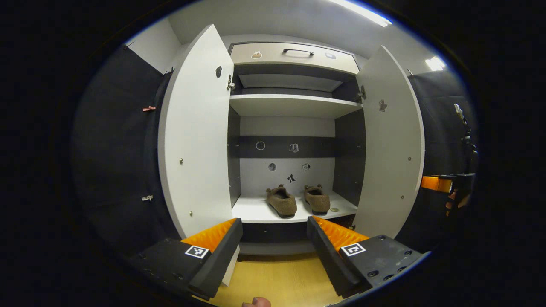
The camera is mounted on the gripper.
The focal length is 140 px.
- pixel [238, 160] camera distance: 63 centimeters
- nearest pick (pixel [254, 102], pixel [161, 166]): pixel [161, 166]
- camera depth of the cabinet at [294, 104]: 47 centimeters
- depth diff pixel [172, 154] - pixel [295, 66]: -25 centimeters
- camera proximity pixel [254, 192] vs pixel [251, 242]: pixel [251, 242]
